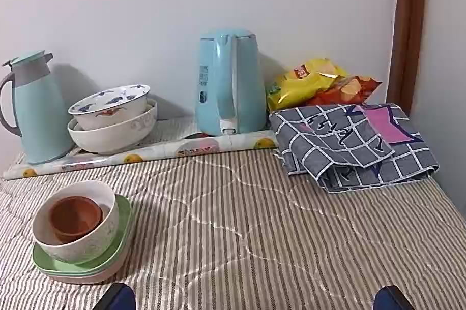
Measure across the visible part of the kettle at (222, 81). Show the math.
Actual span ≈ 12.2 cm
Edges: (198, 83), (262, 80)
Span in pixels = √((262 - 198)² + (83 - 80)²) = 64 px
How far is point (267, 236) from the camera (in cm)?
41.4
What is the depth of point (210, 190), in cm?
49.1
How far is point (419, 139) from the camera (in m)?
0.515
